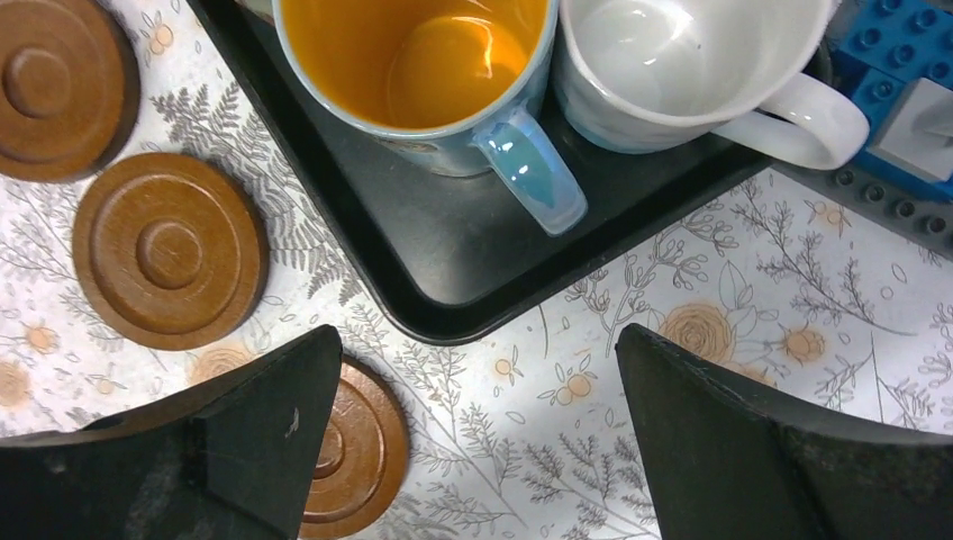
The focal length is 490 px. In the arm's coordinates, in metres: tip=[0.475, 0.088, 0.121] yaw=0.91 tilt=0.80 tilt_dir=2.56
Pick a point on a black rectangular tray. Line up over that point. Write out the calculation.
Black rectangular tray: at (457, 261)
Going straight down, the gripper lands at: (497, 294)
Error right in the picture ≈ -0.021 m
Error up in the picture ≈ 0.018 m
Picture right, in the arm's axes = (cos(yaw), sin(yaw)) = (cos(0.91), sin(0.91)) = (0.614, 0.790)
Picture up, in the arm's axes = (-sin(yaw), cos(yaw)) = (-0.790, 0.614)
Move = error right × picture right + error up × picture up = -0.021 × (0.614, 0.790) + 0.018 × (-0.790, 0.614) = (-0.027, -0.006) m
Target = tip + move = (0.475, 0.088) + (-0.027, -0.006) = (0.448, 0.082) m
Length of the move = √((-0.027)² + (-0.006)²) = 0.028 m
Lined up to begin with (within 0.02 m)? 0.028 ≥ 0.02, so no
